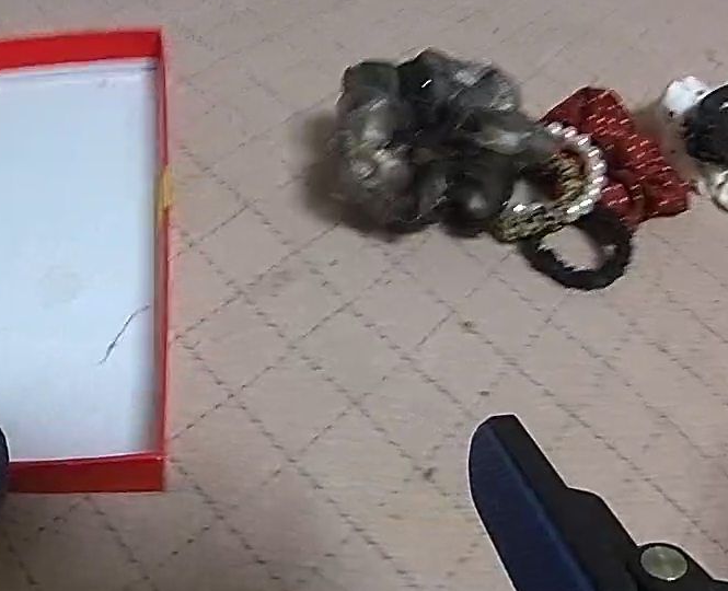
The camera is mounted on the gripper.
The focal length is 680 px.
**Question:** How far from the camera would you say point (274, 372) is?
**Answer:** Roughly 0.261 meters

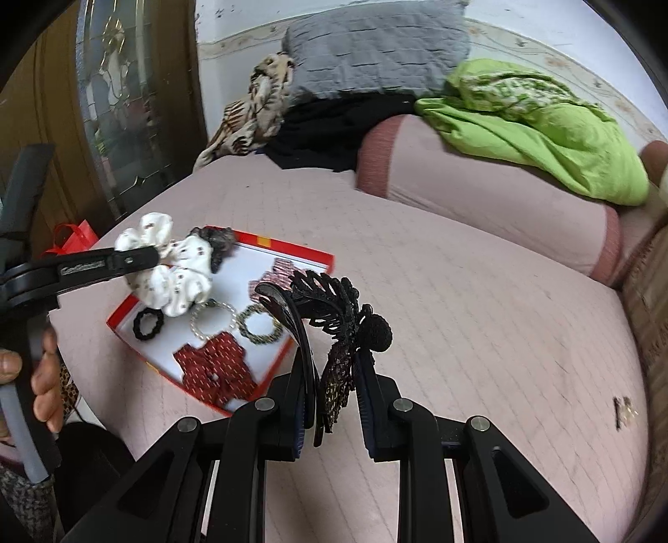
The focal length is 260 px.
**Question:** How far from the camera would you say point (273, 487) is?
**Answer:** Roughly 0.186 meters

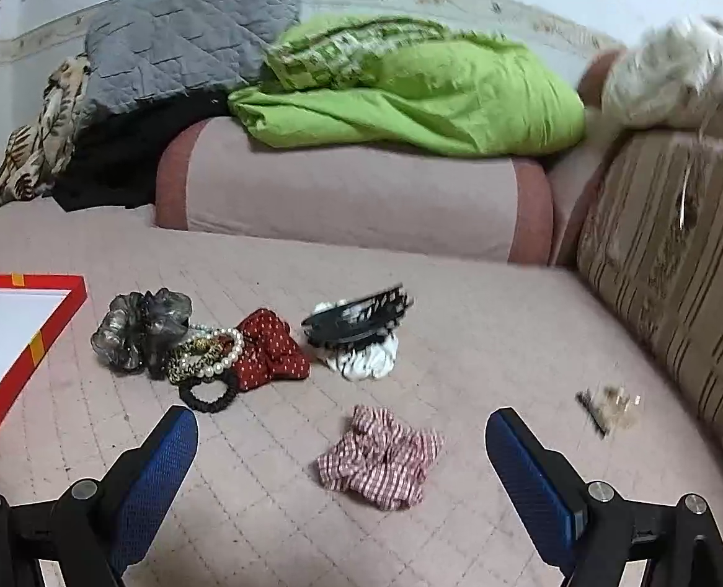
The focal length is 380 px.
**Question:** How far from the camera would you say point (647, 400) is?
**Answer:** Roughly 0.350 meters

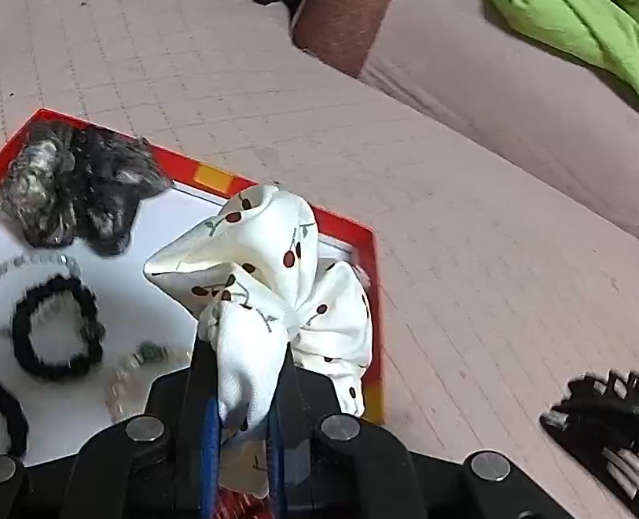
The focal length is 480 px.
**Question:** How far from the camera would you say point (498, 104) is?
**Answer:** Roughly 0.620 meters

